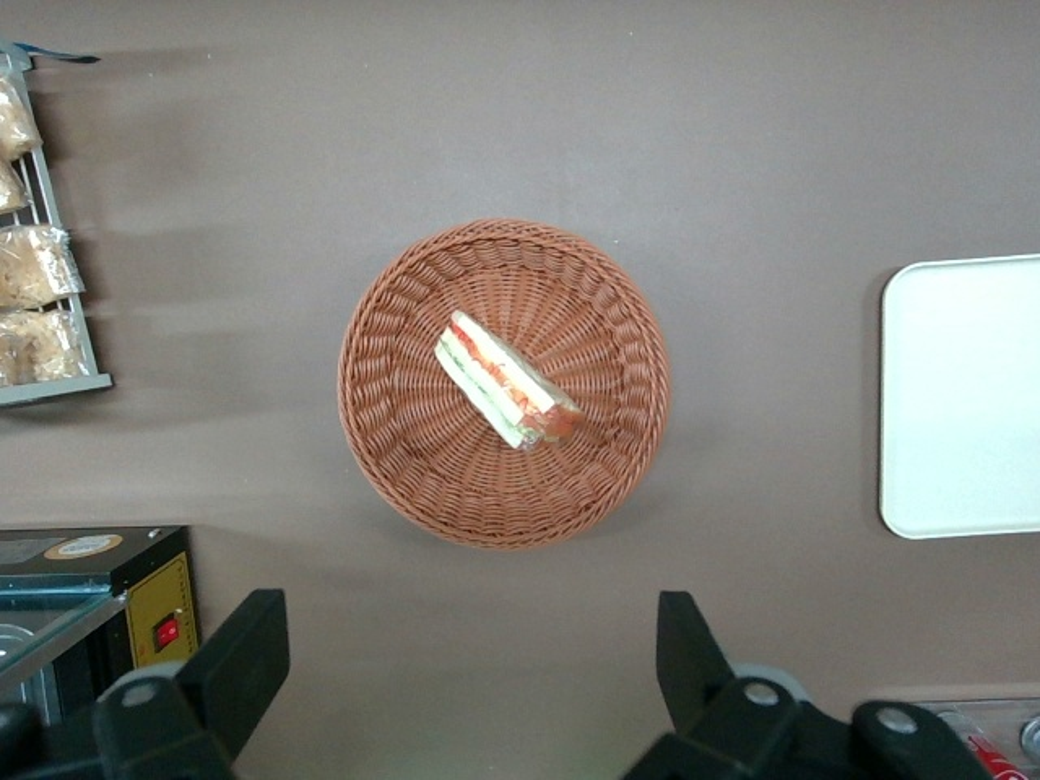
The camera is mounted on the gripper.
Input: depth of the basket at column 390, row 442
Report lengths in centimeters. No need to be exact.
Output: 60 centimeters.
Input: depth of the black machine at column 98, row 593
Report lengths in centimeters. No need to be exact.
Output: 52 centimeters.
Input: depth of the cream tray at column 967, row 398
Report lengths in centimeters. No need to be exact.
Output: 60 centimeters.
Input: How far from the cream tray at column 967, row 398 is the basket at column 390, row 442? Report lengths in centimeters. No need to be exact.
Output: 55 centimeters.
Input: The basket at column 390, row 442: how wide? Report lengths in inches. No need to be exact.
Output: 11 inches.
